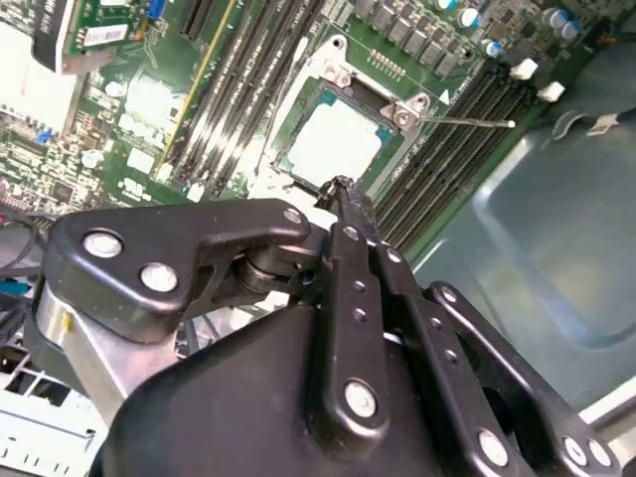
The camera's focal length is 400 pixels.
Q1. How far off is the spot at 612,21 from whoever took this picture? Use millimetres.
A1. It's roughly 199 mm from the lens.

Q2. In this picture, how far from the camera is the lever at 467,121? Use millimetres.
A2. Depth: 211 mm.

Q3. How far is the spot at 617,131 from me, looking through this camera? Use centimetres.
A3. It's about 17.8 cm away.

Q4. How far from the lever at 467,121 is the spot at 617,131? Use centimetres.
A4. About 6.7 cm, straight-line.

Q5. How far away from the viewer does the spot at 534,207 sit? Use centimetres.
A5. It's about 20.4 cm away.

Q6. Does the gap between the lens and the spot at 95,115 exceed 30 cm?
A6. no

